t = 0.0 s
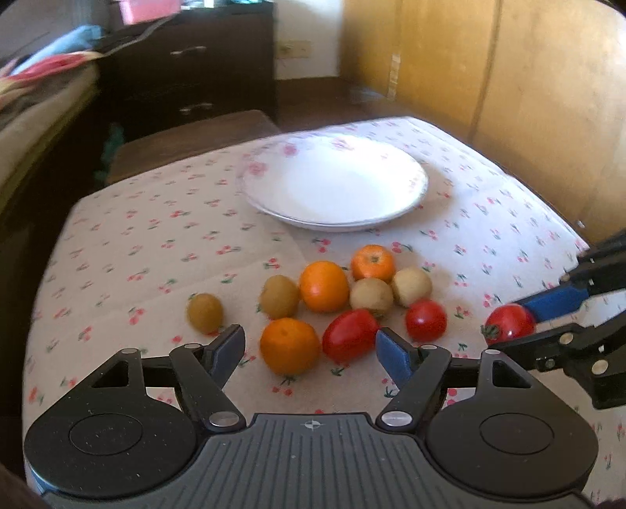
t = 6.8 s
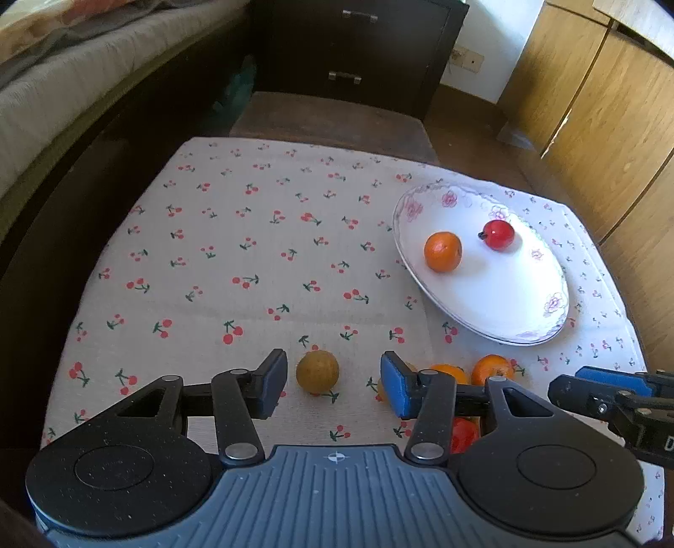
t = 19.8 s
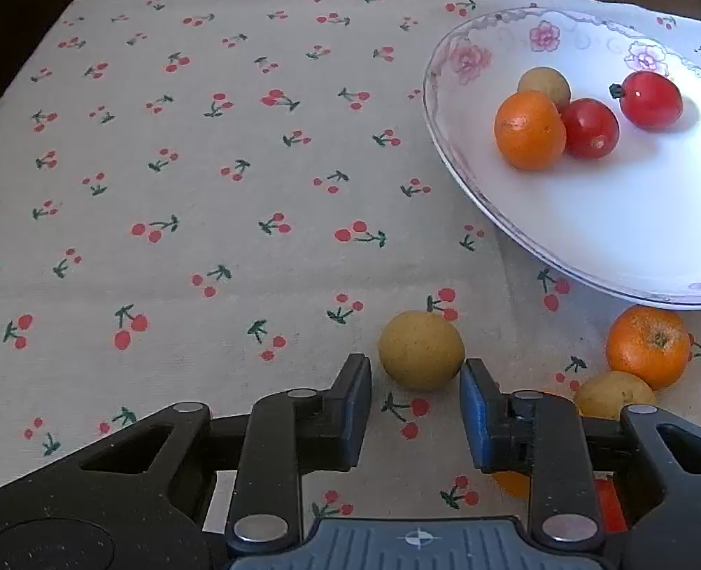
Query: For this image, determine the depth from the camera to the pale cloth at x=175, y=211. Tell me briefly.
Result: Its depth is about 8.1 inches.
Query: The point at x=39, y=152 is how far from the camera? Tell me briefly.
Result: It's about 8.5 inches away.
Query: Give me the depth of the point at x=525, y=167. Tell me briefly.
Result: Somewhere near 8.3 inches.
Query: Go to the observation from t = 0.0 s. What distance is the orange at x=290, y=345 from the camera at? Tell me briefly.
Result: The orange at x=290, y=345 sits about 6.1 inches away.
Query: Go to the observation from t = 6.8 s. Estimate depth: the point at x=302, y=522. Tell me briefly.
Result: That's 1.7 inches.
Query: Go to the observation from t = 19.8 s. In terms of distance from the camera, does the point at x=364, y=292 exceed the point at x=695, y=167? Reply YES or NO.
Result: NO.
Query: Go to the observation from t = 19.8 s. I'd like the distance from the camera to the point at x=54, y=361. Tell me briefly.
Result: Around 6.7 inches.
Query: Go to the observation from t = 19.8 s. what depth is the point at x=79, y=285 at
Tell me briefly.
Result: About 7.3 inches.
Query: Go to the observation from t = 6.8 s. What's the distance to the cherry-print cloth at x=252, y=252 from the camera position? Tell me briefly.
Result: I'd say 9.5 inches.
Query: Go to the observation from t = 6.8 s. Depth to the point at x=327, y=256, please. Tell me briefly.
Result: 10.1 inches.
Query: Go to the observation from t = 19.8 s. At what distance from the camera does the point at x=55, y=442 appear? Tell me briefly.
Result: 6.1 inches.
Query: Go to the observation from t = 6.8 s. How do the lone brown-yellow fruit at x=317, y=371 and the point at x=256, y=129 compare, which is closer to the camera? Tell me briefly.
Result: It's the lone brown-yellow fruit at x=317, y=371.
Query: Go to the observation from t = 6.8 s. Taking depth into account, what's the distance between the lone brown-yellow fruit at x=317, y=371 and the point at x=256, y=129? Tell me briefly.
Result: I'd say 12.6 inches.
